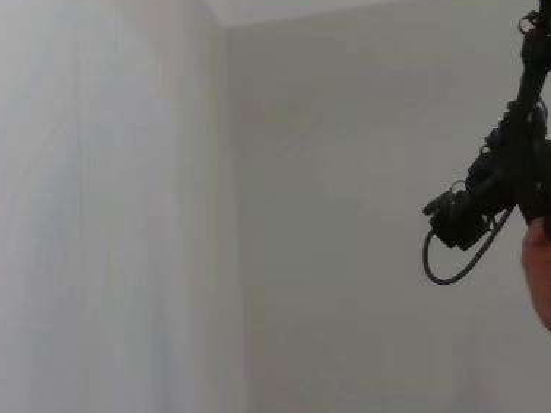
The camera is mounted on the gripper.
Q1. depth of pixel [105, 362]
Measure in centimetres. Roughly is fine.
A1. Approx. 100cm

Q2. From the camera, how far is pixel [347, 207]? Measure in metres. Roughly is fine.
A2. Approx. 1.72m

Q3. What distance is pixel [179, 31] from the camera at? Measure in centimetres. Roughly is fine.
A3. Approx. 150cm

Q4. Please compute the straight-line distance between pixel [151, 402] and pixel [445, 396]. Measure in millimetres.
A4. Approx. 664mm

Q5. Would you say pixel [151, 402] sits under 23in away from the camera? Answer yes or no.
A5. No

